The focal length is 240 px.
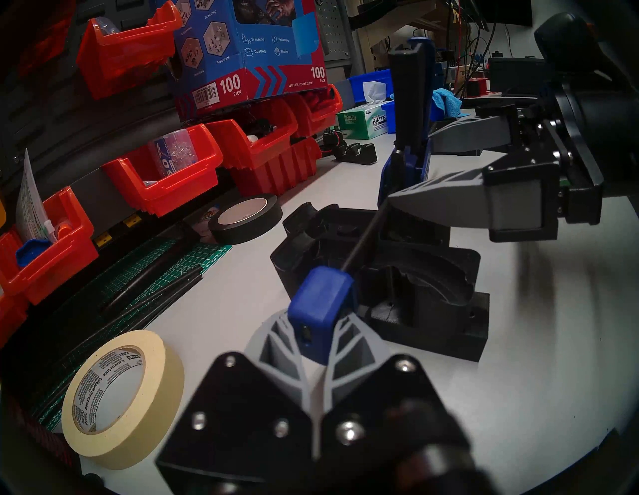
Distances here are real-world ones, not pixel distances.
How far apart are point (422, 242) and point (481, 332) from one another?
6.2 centimetres

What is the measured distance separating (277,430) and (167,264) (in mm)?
332

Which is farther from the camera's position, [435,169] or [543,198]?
[435,169]

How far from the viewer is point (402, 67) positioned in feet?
0.428

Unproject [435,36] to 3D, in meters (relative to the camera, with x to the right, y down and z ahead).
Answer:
(0.911, -1.667, 1.570)

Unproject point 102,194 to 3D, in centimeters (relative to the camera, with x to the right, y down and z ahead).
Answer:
(-30.7, -7.8, 29.7)

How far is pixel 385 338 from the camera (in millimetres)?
154

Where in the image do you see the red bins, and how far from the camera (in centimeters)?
(165,180), 23.2 centimeters

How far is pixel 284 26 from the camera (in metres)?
0.276

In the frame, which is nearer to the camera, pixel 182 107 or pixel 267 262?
pixel 267 262

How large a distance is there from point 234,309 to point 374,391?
0.184 m

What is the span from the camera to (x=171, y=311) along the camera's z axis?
243 mm

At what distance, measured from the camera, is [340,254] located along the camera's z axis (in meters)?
0.154

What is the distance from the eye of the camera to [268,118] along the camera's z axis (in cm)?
35.3

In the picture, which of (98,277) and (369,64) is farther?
(369,64)

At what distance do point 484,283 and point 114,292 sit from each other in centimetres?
44.3

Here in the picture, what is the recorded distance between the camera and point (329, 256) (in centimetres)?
16.0

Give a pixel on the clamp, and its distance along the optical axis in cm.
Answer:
(322, 304), 10.1 cm

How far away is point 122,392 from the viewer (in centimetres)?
16.8
